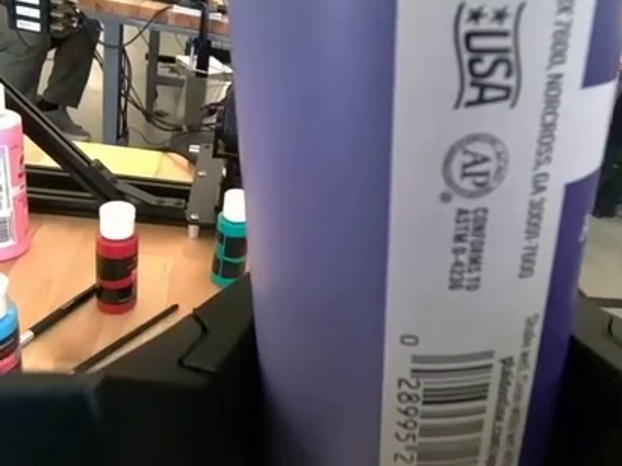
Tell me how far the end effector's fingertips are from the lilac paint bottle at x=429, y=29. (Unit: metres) 0.072
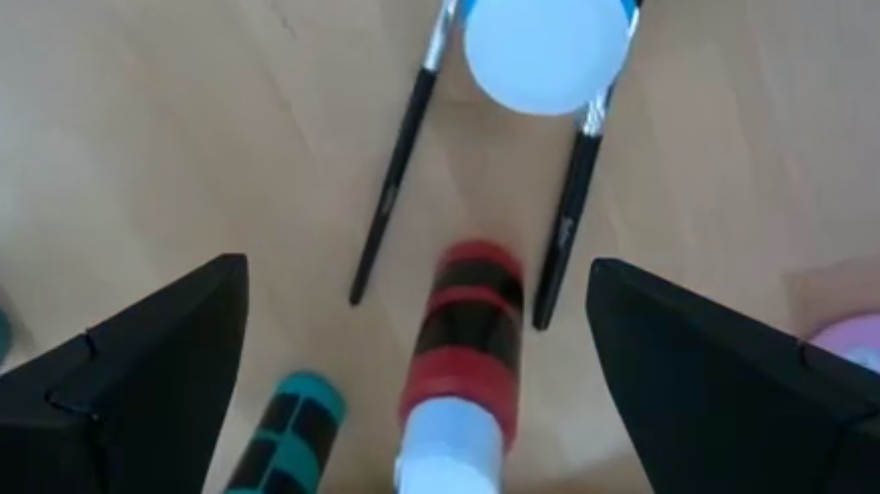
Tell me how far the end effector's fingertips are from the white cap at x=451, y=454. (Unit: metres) 0.073
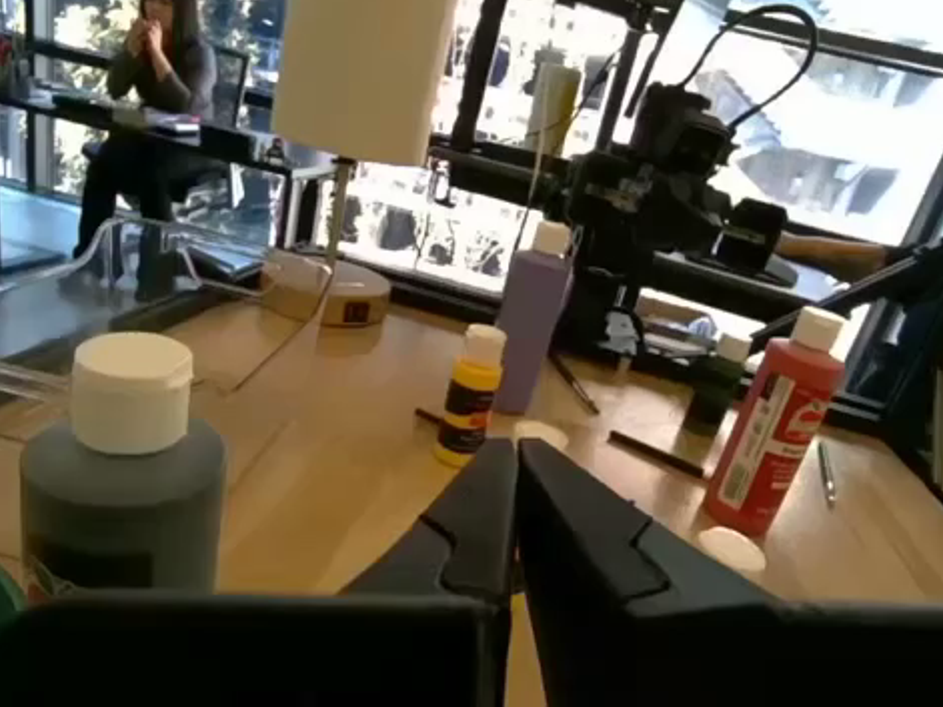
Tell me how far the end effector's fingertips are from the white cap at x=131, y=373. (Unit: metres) 0.115
